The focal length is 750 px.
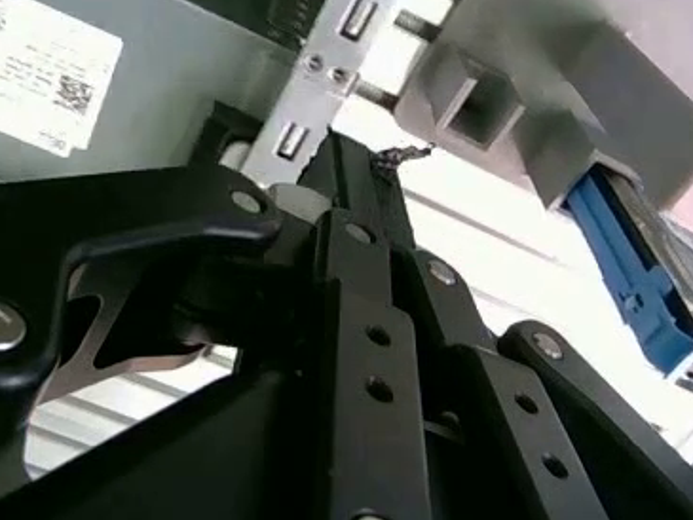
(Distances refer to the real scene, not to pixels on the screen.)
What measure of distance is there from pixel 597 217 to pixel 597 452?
0.246 meters

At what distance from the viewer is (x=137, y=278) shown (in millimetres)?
99

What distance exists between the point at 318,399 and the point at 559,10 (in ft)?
1.031

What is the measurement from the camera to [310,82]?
0.630 ft

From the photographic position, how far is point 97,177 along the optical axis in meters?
0.100

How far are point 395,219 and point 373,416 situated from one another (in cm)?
6.5

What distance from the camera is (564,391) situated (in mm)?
111

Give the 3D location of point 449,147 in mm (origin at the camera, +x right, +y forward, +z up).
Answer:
(52, 387, 58)

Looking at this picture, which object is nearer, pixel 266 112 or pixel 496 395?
pixel 496 395

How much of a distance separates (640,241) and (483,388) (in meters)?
0.236

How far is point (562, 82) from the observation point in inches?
14.47

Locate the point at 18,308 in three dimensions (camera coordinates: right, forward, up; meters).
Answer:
(-0.033, 0.074, -0.005)

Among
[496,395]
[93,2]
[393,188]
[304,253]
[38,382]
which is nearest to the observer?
[38,382]

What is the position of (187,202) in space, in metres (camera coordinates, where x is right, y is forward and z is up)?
(-0.023, 0.105, 0.008)

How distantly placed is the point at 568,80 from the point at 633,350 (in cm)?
19.0

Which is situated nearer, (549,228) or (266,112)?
(266,112)

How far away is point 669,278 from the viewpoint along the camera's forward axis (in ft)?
0.926

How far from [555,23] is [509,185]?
0.289ft

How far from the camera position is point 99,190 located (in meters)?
0.098

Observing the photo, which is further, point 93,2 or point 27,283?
point 93,2

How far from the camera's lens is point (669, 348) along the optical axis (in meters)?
0.263

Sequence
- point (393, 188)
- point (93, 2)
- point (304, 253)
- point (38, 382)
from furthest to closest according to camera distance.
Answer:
point (93, 2) → point (393, 188) → point (304, 253) → point (38, 382)

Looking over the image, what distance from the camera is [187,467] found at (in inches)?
2.84
